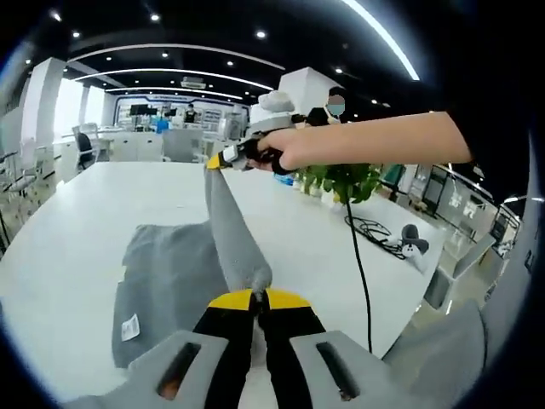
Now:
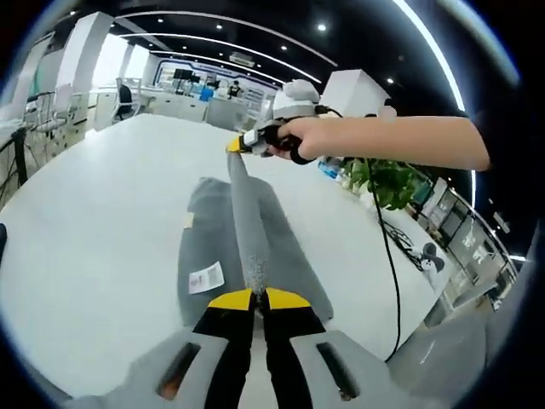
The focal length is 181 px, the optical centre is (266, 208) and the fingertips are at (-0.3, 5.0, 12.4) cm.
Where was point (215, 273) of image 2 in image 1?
[135, 323]
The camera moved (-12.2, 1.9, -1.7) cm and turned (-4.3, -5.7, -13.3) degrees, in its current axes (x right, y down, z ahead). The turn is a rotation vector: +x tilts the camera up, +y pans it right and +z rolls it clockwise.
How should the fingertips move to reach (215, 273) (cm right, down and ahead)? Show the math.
Same point in image 1: (135, 323)
Lens distortion: too large to triangulate
Depth ≈ 19.9 cm
Right of the camera ≈ -6.1 cm
Down from the camera ≈ 7.8 cm
From the fingertips = (right, down, depth) − fingertips = (-6.1, 7.8, 19.9) − (-0.3, 5.0, 12.4) = (-5.8, 2.8, 7.5) cm
Between the fingers? no
